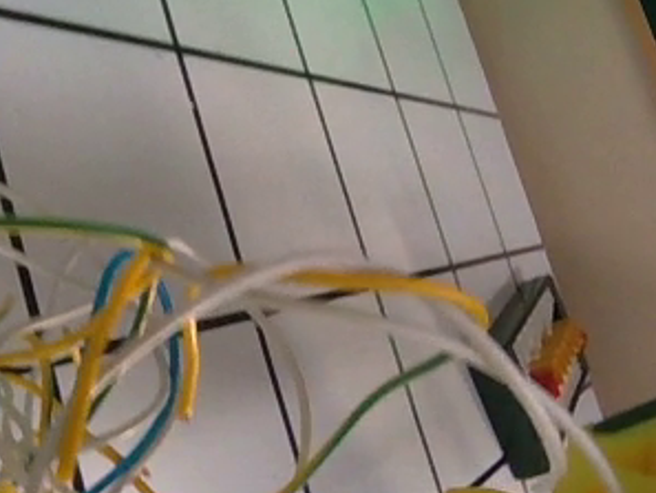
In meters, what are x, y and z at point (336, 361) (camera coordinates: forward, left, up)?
(0.344, -0.003, -0.044)

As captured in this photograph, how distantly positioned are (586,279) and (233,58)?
44.1 centimetres

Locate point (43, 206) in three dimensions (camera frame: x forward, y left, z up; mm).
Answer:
(231, 78, 11)

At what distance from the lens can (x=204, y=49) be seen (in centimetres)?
33.0

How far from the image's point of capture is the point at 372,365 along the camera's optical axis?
14.50 inches

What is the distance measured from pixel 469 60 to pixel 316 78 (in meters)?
0.263

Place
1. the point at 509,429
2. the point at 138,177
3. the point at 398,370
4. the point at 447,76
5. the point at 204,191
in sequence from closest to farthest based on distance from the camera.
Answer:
the point at 138,177 < the point at 204,191 < the point at 398,370 < the point at 509,429 < the point at 447,76

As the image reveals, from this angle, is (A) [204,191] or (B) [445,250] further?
(B) [445,250]

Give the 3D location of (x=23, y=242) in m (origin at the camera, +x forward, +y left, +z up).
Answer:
(0.221, 0.080, 0.001)

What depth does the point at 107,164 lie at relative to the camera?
10.22 inches

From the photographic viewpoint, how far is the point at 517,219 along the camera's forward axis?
61.9 cm

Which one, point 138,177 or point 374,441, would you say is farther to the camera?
point 374,441

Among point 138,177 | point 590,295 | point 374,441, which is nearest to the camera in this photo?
point 138,177

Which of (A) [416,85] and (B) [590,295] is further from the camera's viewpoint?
(B) [590,295]

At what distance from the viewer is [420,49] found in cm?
55.4

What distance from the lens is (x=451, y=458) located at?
40.6 centimetres

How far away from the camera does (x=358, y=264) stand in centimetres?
38.2

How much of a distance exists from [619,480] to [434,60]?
1.562 feet

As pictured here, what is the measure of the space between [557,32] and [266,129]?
16.82 inches

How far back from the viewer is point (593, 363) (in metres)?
0.706

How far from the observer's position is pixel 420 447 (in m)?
0.383

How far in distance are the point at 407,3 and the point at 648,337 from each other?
0.317 m

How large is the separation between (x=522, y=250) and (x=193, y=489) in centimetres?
39.9
